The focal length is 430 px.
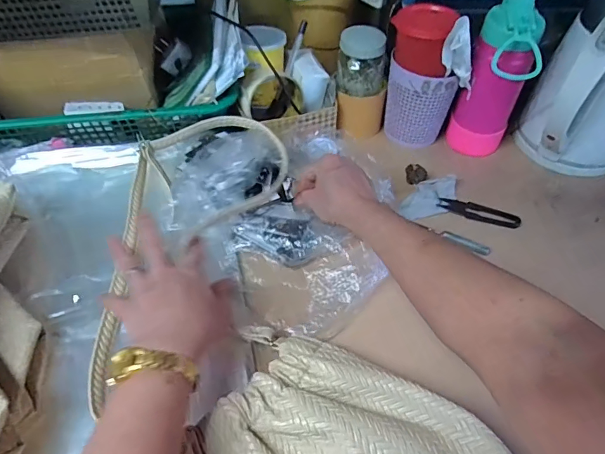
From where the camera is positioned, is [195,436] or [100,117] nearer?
[195,436]

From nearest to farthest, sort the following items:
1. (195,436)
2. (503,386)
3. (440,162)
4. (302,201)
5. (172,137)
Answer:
(503,386)
(195,436)
(302,201)
(172,137)
(440,162)

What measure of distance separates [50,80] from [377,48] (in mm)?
414

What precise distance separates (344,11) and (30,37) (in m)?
0.402

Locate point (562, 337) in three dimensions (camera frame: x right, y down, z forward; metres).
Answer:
(0.161, 0.068, 0.259)

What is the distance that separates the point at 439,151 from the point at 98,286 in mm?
478

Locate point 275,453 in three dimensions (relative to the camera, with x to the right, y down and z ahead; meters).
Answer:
(-0.020, 0.173, 0.328)

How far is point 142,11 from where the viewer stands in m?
0.486

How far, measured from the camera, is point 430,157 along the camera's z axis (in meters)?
0.622

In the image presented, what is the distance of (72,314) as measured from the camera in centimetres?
43.2

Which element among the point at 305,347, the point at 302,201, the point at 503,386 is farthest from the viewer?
the point at 302,201

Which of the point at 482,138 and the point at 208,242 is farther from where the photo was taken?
the point at 482,138

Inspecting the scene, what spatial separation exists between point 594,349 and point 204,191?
391mm

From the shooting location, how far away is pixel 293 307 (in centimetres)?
44.8

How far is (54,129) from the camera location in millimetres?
553

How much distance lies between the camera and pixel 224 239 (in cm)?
49.1

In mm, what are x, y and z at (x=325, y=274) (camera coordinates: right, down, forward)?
(25, 51, 459)

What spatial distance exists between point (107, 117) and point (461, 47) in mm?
437

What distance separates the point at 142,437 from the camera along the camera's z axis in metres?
0.255

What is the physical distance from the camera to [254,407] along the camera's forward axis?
33.7cm

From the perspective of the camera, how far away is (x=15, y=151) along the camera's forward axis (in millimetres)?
542

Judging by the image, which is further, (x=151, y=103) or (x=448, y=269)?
(x=151, y=103)

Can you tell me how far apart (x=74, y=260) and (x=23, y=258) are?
0.051 meters
